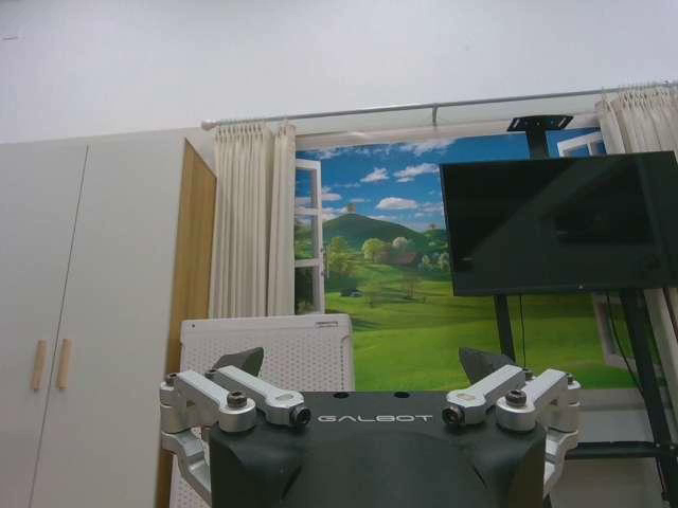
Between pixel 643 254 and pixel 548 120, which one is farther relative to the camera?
pixel 548 120

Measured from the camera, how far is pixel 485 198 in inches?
65.92

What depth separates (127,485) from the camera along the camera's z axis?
1.275m

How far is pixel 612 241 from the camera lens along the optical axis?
63.30 inches

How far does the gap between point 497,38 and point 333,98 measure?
0.947 metres

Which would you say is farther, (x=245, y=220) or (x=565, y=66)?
(x=565, y=66)

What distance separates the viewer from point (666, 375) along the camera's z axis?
1.619 m

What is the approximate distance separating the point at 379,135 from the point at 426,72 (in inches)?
18.31

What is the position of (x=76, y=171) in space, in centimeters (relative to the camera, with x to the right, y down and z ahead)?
(-101.6, -34.6, 161.2)

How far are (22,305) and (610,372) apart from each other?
2268mm

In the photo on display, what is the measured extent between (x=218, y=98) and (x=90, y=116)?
74.4 cm

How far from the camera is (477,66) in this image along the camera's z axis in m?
2.188

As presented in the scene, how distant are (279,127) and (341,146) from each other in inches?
12.71

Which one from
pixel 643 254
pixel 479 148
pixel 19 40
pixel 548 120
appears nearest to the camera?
pixel 643 254

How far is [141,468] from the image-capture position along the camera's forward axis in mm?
1285

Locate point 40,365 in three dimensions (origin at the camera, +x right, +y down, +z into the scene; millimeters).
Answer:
(-999, 353, 1393)

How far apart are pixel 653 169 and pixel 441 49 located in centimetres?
120.3

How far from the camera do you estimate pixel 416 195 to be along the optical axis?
1998 millimetres

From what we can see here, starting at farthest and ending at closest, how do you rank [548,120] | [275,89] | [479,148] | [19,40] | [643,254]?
[19,40]
[275,89]
[479,148]
[548,120]
[643,254]

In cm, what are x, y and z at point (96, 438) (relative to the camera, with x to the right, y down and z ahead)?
(-76.8, 56.7, 132.1)

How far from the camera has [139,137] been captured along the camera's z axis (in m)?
2.242

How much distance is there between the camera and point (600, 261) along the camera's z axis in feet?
5.219
